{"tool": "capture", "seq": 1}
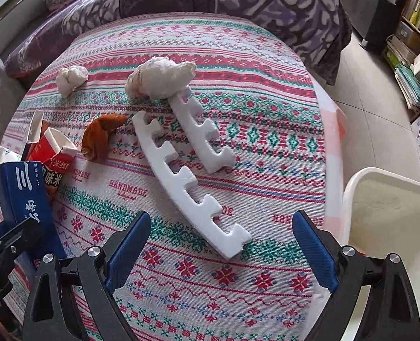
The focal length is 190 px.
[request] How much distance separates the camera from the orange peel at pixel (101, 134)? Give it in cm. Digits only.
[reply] 15.2
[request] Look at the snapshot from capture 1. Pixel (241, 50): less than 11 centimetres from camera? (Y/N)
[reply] N
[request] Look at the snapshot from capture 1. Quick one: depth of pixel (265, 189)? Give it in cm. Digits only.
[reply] 13.8
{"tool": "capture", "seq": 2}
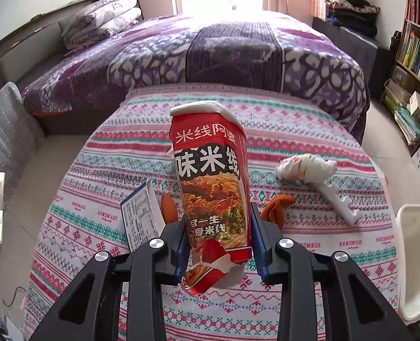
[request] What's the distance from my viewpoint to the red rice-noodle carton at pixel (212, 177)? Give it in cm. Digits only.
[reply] 8.6
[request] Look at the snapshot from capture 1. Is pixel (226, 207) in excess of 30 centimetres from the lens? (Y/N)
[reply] N
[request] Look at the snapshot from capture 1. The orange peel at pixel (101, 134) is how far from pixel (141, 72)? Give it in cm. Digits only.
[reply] 6.9
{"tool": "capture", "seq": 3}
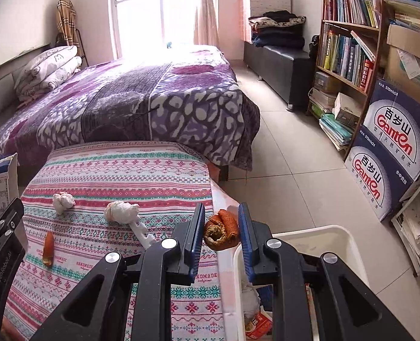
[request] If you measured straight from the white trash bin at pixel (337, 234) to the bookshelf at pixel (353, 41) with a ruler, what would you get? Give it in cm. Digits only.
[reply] 92.0
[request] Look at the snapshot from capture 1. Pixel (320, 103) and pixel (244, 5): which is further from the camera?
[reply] pixel (244, 5)
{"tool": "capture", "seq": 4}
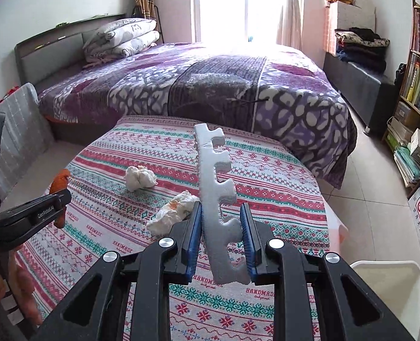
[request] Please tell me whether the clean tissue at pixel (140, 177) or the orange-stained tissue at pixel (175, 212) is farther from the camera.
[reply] clean tissue
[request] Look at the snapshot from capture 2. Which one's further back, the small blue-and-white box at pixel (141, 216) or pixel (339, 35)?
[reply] pixel (339, 35)
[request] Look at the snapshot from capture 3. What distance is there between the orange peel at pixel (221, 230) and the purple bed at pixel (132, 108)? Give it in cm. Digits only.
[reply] 51.1
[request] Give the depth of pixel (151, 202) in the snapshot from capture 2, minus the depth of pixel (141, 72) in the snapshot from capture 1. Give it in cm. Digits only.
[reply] 7.2
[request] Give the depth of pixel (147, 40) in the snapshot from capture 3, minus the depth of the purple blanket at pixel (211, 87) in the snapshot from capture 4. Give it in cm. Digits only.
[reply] 149.4
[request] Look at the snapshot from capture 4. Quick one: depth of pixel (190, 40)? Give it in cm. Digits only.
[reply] 212.7
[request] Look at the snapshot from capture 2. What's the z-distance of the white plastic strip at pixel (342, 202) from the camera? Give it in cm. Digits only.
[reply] 20.5
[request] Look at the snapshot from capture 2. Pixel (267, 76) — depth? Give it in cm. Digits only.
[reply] 41.7
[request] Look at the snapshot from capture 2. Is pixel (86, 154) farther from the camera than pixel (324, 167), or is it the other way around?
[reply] pixel (86, 154)
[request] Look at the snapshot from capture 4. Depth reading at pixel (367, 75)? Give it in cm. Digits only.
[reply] 74.9
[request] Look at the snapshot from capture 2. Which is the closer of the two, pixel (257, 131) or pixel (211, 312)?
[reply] pixel (211, 312)
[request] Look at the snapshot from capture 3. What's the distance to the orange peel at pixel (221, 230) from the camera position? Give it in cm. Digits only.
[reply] 10.7
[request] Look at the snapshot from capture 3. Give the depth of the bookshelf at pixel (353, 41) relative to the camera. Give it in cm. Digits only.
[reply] 53.6
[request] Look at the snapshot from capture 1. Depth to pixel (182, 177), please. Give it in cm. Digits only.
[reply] 13.2
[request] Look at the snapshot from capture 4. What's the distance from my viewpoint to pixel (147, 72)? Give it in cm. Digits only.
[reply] 63.8
